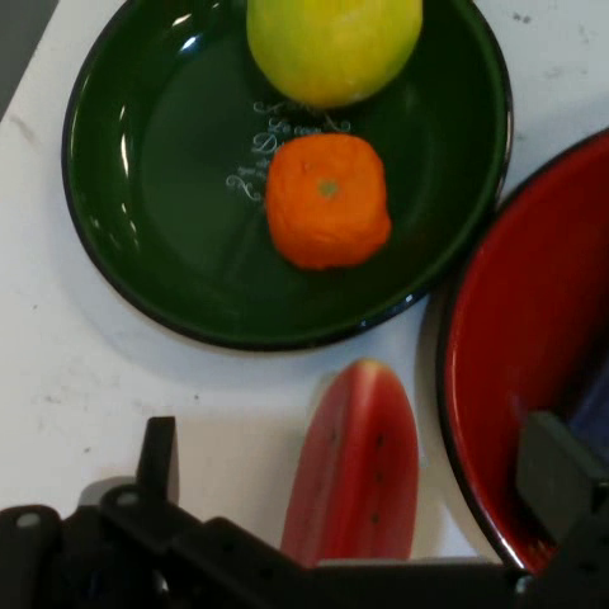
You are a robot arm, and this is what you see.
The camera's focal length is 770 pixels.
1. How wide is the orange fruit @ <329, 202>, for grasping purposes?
~6 cm
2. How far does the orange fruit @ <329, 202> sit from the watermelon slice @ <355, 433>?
~11 cm
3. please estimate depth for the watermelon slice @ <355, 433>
~29 cm
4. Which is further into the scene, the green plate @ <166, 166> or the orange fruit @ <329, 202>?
the green plate
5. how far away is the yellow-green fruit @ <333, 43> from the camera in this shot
~35 cm
